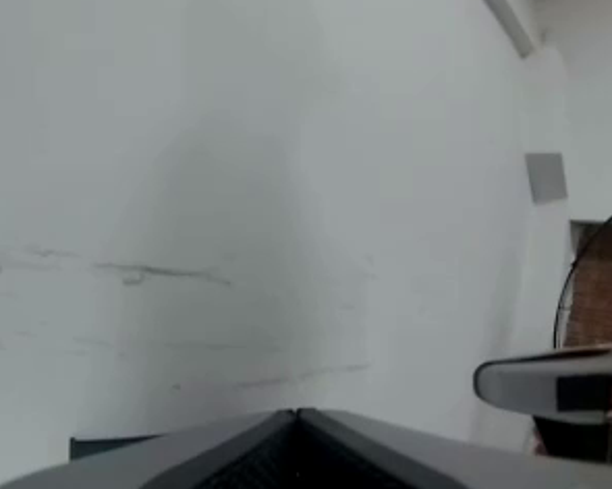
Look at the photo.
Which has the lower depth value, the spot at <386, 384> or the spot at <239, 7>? The spot at <239, 7>.
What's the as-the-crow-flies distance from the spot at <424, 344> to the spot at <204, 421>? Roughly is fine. 0.51 metres.
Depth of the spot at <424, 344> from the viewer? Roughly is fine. 0.68 metres.
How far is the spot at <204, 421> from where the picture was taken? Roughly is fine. 0.36 metres.
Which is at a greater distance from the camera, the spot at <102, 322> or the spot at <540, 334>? The spot at <540, 334>.
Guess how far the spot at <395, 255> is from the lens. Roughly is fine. 0.58 metres.
